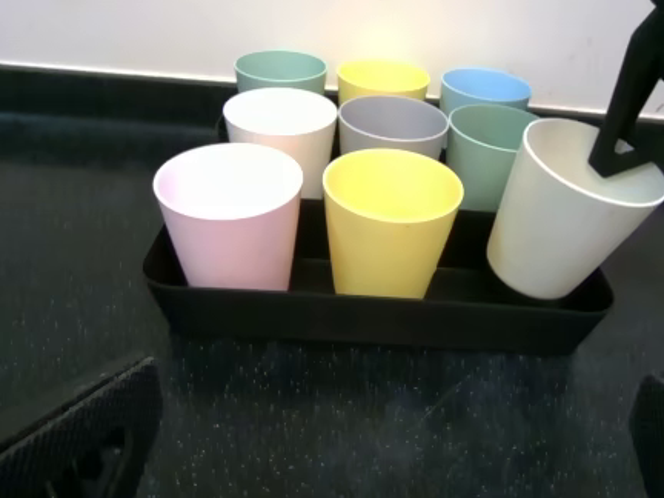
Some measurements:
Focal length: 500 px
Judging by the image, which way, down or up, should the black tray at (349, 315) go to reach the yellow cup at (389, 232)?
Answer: up
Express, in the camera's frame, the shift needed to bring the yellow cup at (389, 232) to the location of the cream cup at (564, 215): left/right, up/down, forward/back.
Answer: 85 mm to the right, then 8 mm up, then 5 mm back
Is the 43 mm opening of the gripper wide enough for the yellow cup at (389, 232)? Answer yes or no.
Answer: no
